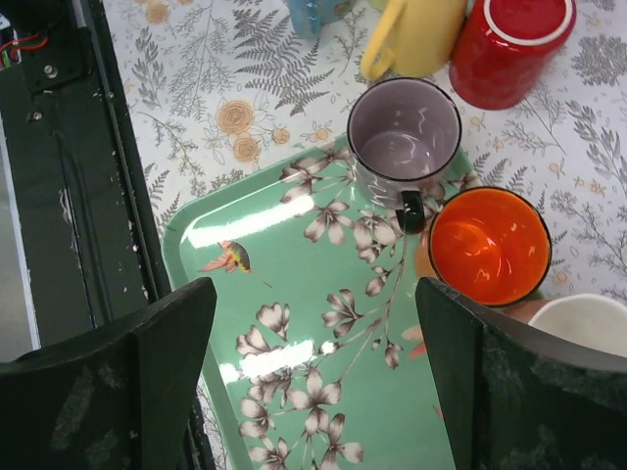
The sideways correction needed to align the end effector with the red mug at x=510, y=38 is 16 centimetres to the right.
For the fingers to line up with the orange mug at x=486, y=244, the hand should shift 16 centimetres to the right.
The image puts the green tray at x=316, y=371 at a depth of 35 centimetres.
Looking down the gripper's axis, the fingertips are behind the orange mug at x=486, y=244 by 14 centimetres.
In the pointing direction, the distance still to close between the jaws and the red mug at x=510, y=38 is 24 centimetres.
